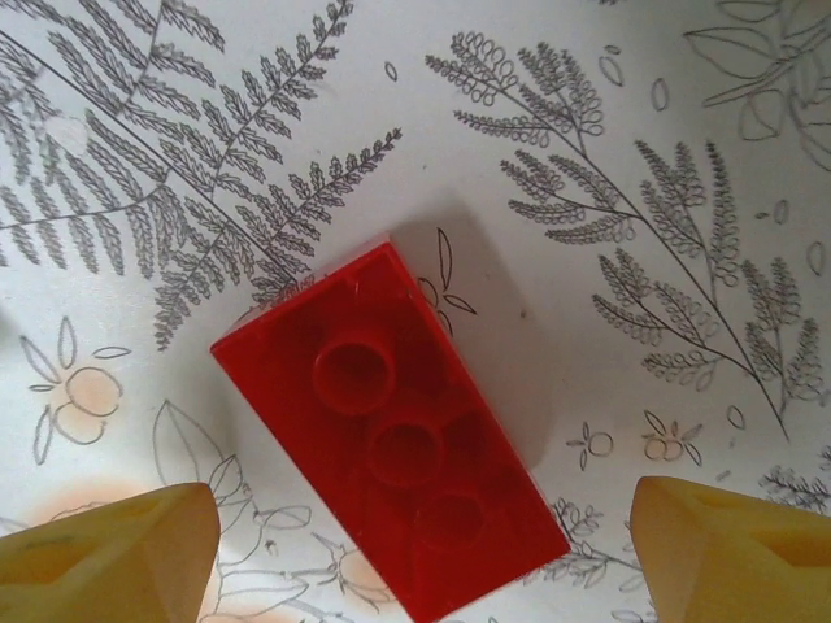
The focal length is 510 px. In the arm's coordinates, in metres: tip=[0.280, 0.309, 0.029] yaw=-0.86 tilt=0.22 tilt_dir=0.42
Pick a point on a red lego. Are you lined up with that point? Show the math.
Red lego: at (347, 366)
Where the gripper would land: (425, 504)
Error right in the picture ~ -0.013 m
Error up in the picture ~ 0.028 m
Picture right, in the arm's axes = (cos(yaw), sin(yaw)) = (cos(-0.86), sin(-0.86)) = (0.652, -0.758)
Picture up, in the arm's axes = (-sin(yaw), cos(yaw)) = (0.758, 0.652)
Move = error right * picture right + error up * picture up = -0.013 * (0.652, -0.758) + 0.028 * (0.758, 0.652) = (0.013, 0.028) m
Goal = tip + move = (0.280, 0.309) + (0.013, 0.028) = (0.293, 0.337) m
Length of the move = sqrt(0.013**2 + 0.028**2) = 0.031 m
Lined up (within 0.02 m)? 0.031 >= 0.02, so no
